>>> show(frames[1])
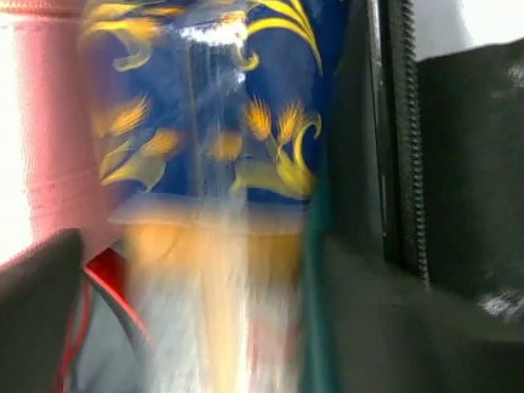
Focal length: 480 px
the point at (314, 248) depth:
21cm
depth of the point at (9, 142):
15cm
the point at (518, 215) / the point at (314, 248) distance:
8cm
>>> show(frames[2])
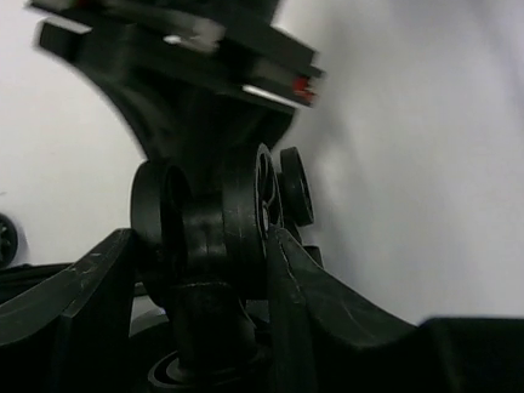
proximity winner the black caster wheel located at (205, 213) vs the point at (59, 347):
The point at (59, 347)
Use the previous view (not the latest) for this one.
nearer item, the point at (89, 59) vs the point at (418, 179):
The point at (418, 179)
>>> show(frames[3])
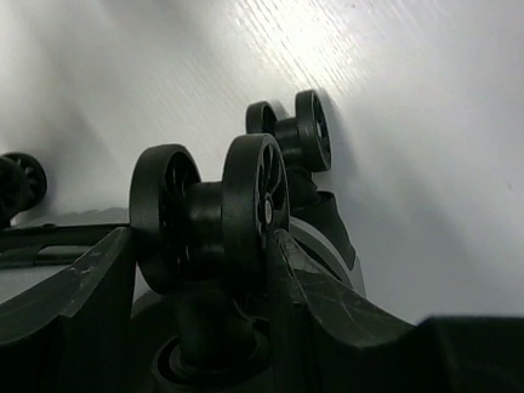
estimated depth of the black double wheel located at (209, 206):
15cm
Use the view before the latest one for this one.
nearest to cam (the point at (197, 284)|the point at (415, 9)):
The point at (197, 284)
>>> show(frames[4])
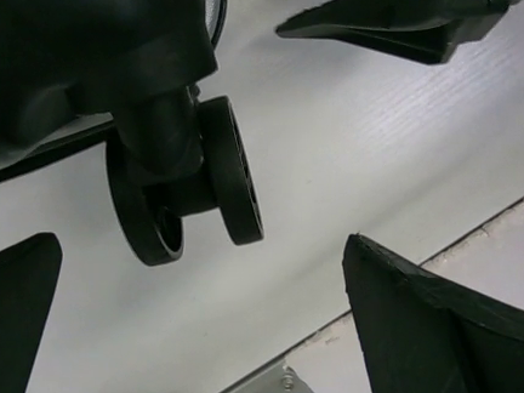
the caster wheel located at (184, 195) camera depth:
18cm
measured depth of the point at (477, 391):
8cm
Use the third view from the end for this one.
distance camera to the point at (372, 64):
33cm
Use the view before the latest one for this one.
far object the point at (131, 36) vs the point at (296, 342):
The point at (131, 36)
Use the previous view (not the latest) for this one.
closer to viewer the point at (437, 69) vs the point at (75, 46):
The point at (437, 69)
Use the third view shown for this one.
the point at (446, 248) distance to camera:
33cm
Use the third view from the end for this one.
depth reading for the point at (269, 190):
16cm
